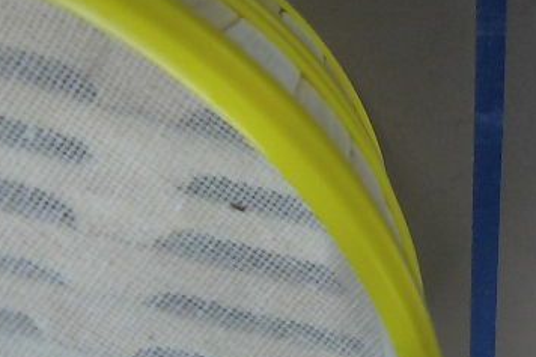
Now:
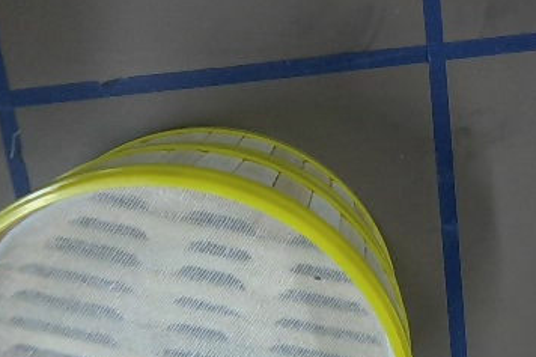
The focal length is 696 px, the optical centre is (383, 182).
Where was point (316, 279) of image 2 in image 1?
[236, 209]
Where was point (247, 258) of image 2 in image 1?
[77, 153]
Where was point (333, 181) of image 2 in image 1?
[284, 14]
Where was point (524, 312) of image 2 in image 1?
out of view
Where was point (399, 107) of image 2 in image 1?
out of view
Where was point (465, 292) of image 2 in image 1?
[504, 234]
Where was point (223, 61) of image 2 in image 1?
out of view
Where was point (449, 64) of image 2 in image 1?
out of view
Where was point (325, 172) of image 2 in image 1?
out of view
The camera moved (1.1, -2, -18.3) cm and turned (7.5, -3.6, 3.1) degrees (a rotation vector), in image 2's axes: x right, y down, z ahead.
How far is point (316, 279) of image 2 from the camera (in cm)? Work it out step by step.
In image 1: (236, 209)
Lens distortion: small
With the camera's turn undone = (236, 209) rotated by (-7.5, 3.6, -3.1) degrees = (284, 307)
Shift in x = 284 - 316 = -32 px
Pixels from centre = 284 - 383 = -99 px
Depth = (focal length × move right - pixels from centre × move ahead) / shift = (696 × 1.1 - (-99) × (-18.3)) / (-32) = (765.6 - 1811.7) / (-32) = -1046.1 / (-32) = 32.7 cm
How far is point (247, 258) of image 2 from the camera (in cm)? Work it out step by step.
In image 1: (77, 153)
Lens distortion: small
With the camera's turn undone = (77, 153) rotated by (-7.5, 3.6, -3.1) degrees = (128, 259)
Shift in x = 128 - 247 = -119 px
Pixels from centre = 128 - 383 = -255 px
Depth = (focal length × move right - pixels from centre × move ahead) / shift = (696 × 1.1 - (-255) × (-18.3)) / (-119) = (765.6 - 4666.5) / (-119) = -3900.9 / (-119) = 32.8 cm
